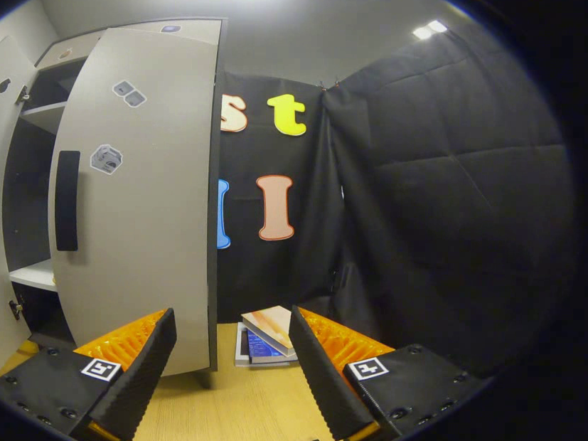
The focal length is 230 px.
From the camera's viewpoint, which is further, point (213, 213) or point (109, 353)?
point (213, 213)

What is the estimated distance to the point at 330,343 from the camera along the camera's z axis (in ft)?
0.342

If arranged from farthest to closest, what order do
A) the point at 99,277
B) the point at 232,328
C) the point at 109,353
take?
the point at 232,328 → the point at 99,277 → the point at 109,353

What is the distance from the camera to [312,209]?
3.555ft

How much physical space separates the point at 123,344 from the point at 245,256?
34.87 inches

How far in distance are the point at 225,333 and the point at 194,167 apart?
0.720 meters

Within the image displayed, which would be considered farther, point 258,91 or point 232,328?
point 258,91

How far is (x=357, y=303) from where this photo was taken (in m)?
0.936

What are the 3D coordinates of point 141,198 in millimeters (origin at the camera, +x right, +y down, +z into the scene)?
(-228, -38, 288)

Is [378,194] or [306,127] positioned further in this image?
[306,127]

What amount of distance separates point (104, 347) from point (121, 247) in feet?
0.884

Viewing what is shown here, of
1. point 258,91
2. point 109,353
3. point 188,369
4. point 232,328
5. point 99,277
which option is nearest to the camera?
point 109,353

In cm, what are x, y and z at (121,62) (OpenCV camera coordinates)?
(-27.4, -32.5, 21.6)

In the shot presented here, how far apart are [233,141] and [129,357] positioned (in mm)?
995

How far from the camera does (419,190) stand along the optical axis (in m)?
0.668

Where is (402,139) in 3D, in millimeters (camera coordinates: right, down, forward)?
(415, -319, 720)

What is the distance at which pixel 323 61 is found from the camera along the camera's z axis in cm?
110.7

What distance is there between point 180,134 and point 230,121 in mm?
684

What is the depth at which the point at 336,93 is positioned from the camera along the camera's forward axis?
3.461 ft

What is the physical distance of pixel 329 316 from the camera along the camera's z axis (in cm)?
102.2

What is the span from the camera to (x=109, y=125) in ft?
0.768

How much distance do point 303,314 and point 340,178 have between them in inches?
39.98

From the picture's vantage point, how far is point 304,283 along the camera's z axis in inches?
41.61
